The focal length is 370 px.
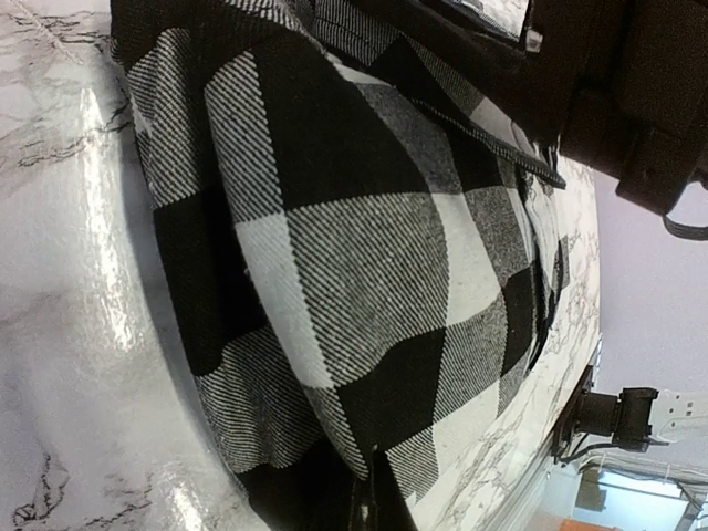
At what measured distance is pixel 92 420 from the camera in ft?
0.258

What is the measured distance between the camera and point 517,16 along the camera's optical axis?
301 mm

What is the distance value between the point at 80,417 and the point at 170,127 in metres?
0.080

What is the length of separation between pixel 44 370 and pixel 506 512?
1.260ft

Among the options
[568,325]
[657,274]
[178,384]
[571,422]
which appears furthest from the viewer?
[657,274]

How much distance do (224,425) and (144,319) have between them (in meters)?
0.037

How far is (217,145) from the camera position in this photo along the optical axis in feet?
0.230

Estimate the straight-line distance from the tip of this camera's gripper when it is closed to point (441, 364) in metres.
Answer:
0.036

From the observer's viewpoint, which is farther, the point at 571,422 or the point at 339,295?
the point at 571,422

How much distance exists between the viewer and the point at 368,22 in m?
0.095

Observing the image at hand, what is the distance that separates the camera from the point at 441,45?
8.4 centimetres

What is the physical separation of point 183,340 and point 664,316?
728 millimetres

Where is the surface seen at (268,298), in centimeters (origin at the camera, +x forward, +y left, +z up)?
(7.4, 1.9, -0.5)

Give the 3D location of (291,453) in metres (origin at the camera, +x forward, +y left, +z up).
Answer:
(0.090, 0.018, -0.048)

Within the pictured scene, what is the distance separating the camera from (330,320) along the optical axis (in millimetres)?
74

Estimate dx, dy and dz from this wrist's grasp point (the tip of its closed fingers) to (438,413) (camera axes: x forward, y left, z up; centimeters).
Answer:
(1.0, -2.2, 1.2)

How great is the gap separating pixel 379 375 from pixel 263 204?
0.148 feet

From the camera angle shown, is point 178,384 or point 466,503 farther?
point 466,503

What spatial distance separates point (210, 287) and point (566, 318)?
0.410 metres

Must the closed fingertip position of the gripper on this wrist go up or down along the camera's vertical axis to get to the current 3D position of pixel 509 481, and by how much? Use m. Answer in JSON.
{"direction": "down", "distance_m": 0.140}

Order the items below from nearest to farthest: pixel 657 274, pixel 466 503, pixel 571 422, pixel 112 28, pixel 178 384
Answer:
pixel 112 28
pixel 178 384
pixel 466 503
pixel 571 422
pixel 657 274

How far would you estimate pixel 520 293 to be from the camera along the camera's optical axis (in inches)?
5.29

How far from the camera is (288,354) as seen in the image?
0.076m

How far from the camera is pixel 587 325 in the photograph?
48.5cm

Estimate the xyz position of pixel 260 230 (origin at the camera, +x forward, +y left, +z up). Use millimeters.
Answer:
(70, 19, 8)

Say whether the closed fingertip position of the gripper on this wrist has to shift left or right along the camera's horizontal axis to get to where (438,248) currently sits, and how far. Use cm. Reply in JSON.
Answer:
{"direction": "right", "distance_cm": 1.9}

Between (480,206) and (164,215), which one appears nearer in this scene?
(164,215)
